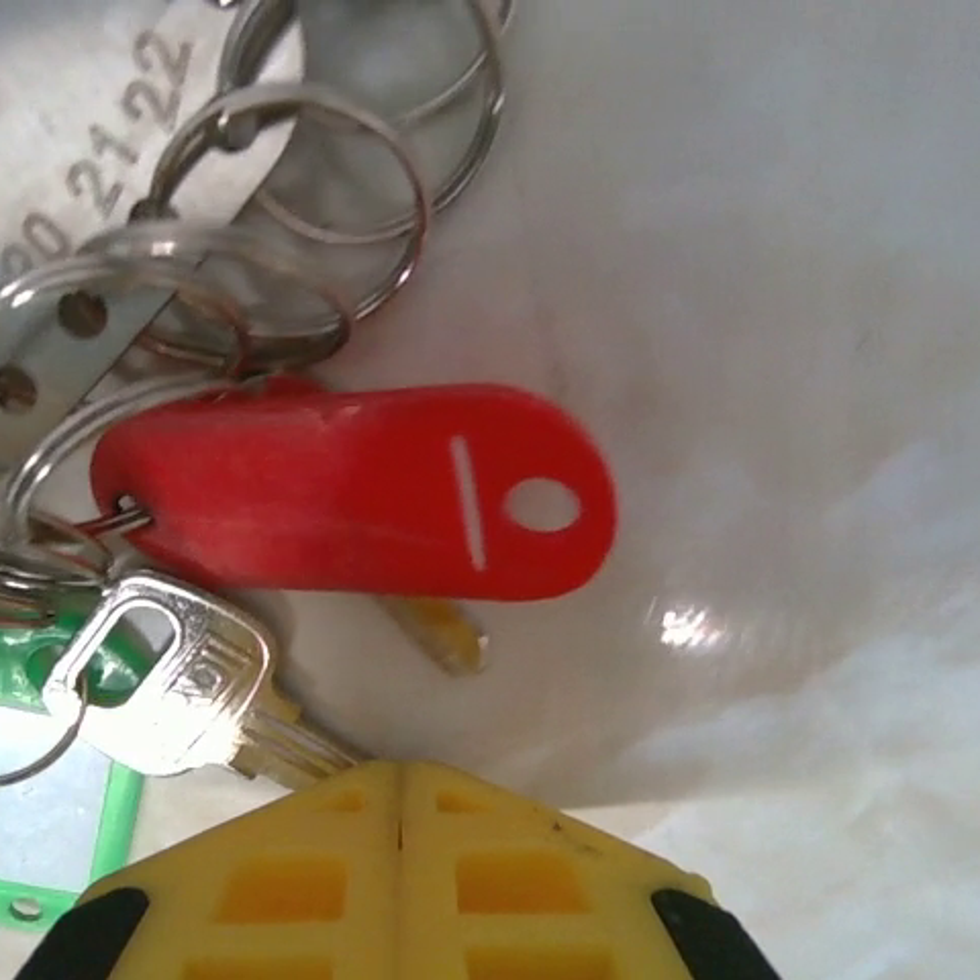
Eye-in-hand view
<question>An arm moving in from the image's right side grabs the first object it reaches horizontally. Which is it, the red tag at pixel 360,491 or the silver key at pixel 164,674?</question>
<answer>the red tag</answer>
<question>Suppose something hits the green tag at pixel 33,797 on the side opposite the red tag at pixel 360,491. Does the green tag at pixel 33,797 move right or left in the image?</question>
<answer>right</answer>
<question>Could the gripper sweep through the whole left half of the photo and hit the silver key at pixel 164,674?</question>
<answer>yes</answer>
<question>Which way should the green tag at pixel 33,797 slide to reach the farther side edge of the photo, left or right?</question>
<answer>right</answer>
